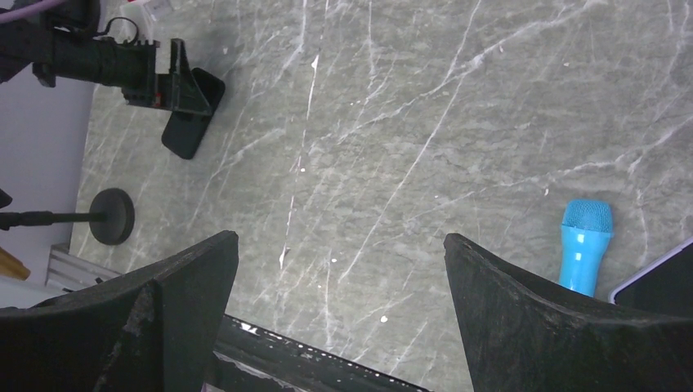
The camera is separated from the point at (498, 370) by 9.4 cm.
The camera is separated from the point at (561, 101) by 41.7 cm.
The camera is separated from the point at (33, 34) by 38.0 cm.
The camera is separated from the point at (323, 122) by 52.8 cm.
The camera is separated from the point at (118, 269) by 67.2 cm.
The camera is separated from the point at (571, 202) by 38.9 cm.
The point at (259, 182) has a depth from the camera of 56.4 cm.
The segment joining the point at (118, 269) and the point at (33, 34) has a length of 44.3 cm.
